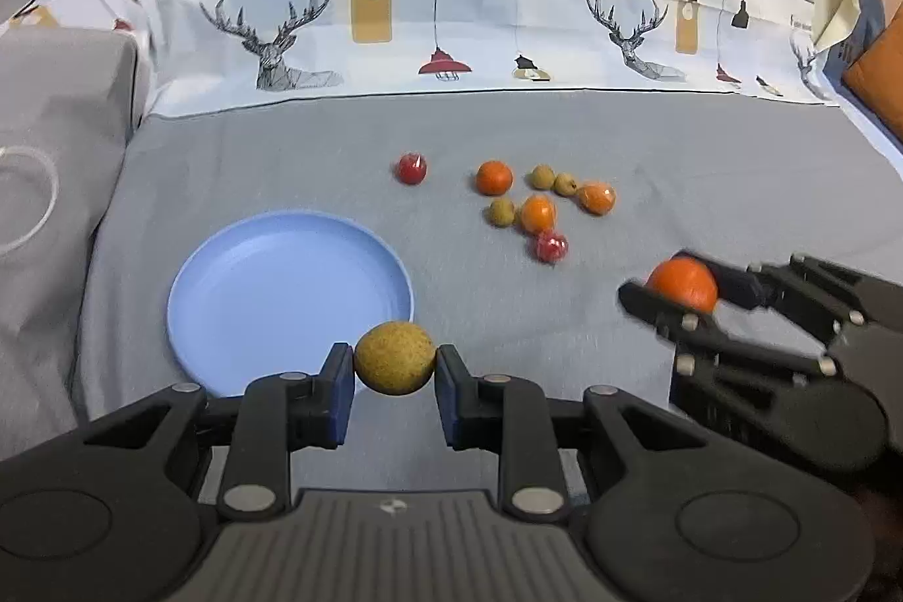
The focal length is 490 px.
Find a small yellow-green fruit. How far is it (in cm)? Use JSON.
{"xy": [397, 351], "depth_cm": 13.5}
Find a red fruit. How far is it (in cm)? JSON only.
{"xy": [411, 167], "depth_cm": 52.2}
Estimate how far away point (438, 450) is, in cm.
32.7
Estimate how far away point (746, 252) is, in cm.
47.7
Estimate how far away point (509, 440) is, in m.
0.078
